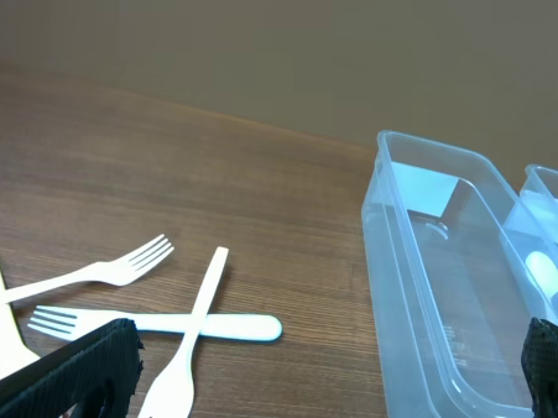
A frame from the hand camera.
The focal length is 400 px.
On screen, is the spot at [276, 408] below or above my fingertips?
Below
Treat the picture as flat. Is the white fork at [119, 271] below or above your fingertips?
Above
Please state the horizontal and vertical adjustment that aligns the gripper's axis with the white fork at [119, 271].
Left by 16.2 cm / down by 11.2 cm
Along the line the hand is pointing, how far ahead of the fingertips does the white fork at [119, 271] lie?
17.5 cm
